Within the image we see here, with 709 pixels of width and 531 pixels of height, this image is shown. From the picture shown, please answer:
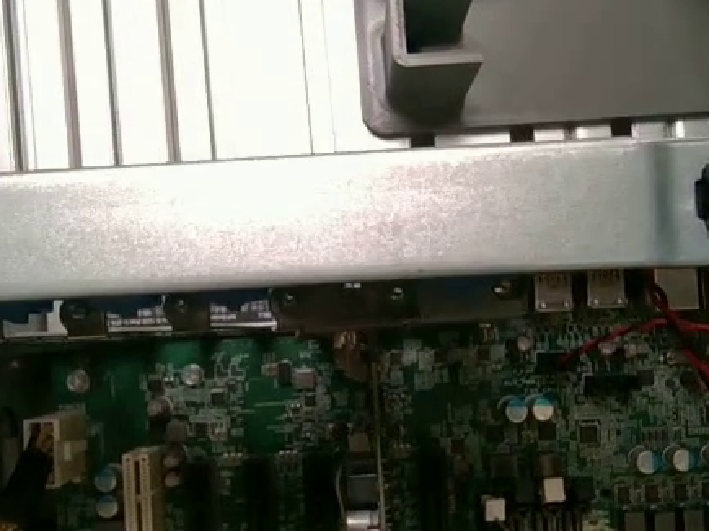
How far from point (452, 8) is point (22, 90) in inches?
6.74

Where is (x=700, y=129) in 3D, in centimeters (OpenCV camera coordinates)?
(13.4, -5.2, 25.5)

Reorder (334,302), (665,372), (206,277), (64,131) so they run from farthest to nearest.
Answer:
(64,131) → (665,372) → (334,302) → (206,277)

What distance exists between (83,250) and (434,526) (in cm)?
17.9

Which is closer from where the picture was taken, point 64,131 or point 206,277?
point 206,277

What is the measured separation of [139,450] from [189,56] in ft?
0.509

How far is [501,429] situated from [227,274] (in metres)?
0.171

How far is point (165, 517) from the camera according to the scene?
223 mm

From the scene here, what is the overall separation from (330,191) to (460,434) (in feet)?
0.547

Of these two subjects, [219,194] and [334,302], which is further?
[334,302]

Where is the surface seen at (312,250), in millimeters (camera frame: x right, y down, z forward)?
(-5, -2, 82)

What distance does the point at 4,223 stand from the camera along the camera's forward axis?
0.081 metres

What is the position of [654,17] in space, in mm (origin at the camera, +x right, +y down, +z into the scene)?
(115, -95, 255)

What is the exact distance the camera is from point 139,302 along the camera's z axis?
4.50 inches

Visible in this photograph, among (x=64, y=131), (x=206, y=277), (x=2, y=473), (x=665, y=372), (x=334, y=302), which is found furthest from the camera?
(x=64, y=131)

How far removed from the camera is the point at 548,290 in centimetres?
21.8

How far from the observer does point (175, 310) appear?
12.1 cm

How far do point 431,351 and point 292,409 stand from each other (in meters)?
0.054

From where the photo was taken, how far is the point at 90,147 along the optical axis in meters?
0.256

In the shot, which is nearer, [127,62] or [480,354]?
[480,354]

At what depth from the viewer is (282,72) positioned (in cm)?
26.1

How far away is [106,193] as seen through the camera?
0.269ft

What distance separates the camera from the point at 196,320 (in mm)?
124
